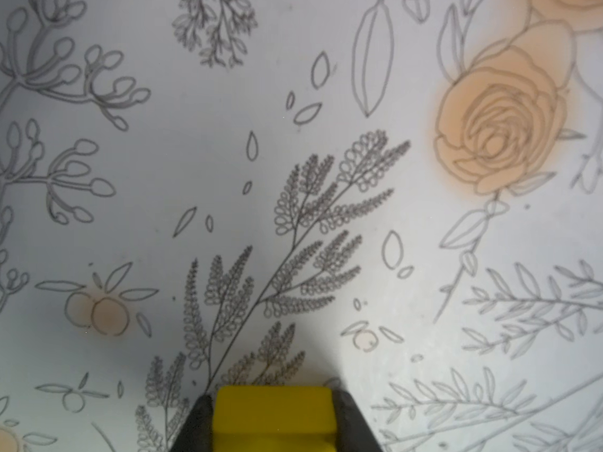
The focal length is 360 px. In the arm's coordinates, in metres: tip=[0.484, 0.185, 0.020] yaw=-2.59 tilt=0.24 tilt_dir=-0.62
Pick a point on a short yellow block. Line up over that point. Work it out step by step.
Short yellow block: at (274, 441)
Spot straight below the gripper: (271, 414)
Gap right in the image ≈ 0.002 m
Gap up in the image ≈ 0.005 m, ignoring height (the point only appears below the landing spot because of the viewpoint)
Image right, in the arm's axes = (cos(yaw), sin(yaw)) = (cos(-2.59), sin(-2.59)) = (-0.852, -0.524)
Image up, in the arm's axes = (-sin(yaw), cos(yaw)) = (0.524, -0.852)
Move = gap right * image right + gap up * image up = 0.002 * (-0.852, -0.524) + 0.005 * (0.524, -0.852) = (0.001, -0.005) m
New position = tip + move = (0.484, 0.185) + (0.001, -0.005) = (0.485, 0.180) m
Length of the move = sqrt(0.001^2 + (-0.005)^2) = 0.005 m
Lined up before the move (within 0.02 m)? 0.005 < 0.02, so yes
